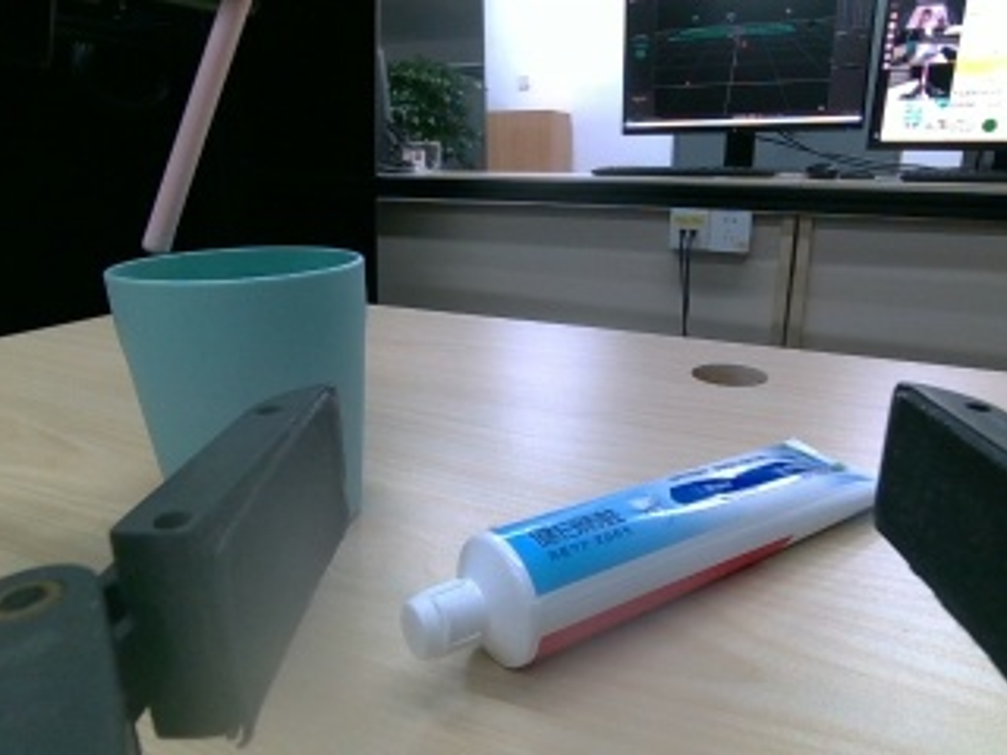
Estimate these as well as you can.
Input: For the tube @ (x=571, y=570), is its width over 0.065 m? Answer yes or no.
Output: no
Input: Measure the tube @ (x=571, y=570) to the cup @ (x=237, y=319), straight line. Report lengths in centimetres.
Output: 12.7 cm
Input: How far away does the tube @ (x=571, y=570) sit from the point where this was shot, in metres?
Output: 0.185 m
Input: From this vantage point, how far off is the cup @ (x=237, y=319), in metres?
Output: 0.211 m
